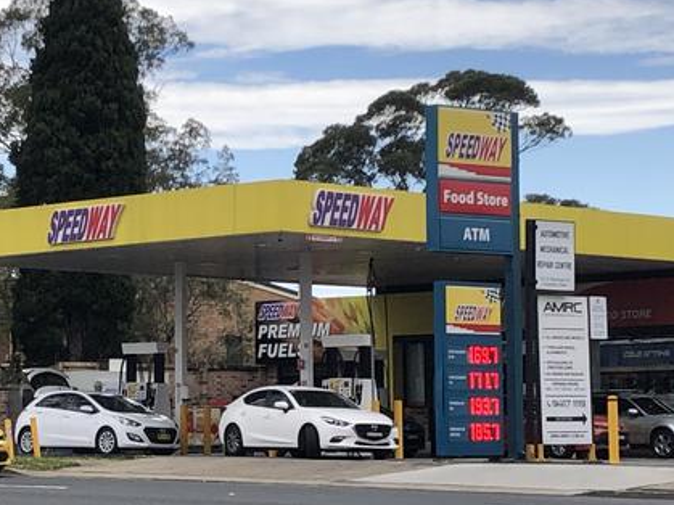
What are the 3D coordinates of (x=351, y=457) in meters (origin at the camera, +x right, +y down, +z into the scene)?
(0.27, 3.87, 31.05)

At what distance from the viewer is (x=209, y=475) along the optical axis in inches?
1068

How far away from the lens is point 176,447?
34.7m

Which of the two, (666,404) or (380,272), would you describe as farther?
(380,272)

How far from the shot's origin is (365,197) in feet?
107

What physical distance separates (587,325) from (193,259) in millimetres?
12369

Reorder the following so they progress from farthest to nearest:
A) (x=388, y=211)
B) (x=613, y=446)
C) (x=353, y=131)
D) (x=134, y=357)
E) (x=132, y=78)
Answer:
(x=353, y=131) → (x=132, y=78) → (x=134, y=357) → (x=388, y=211) → (x=613, y=446)

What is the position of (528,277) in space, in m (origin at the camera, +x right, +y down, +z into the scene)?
(3.32, 0.43, 28.59)

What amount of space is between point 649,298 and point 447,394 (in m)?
14.5

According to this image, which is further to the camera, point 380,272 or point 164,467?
point 380,272

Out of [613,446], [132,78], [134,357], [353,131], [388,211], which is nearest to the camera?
[613,446]

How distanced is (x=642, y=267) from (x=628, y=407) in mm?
6952

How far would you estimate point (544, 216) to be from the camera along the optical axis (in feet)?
117

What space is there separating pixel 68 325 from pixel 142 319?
35.2 ft

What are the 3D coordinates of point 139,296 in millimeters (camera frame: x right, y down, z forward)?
(-7627, 1707, 63158)

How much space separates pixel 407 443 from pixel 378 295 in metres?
12.9

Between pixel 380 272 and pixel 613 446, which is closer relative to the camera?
pixel 613 446

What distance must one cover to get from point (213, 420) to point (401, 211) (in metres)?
6.67

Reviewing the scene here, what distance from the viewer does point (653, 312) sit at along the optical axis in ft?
137

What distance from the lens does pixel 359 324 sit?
50256 mm

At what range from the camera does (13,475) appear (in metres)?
27.9

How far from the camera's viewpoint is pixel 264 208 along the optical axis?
1229 inches

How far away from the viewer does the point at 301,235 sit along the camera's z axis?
32086 mm
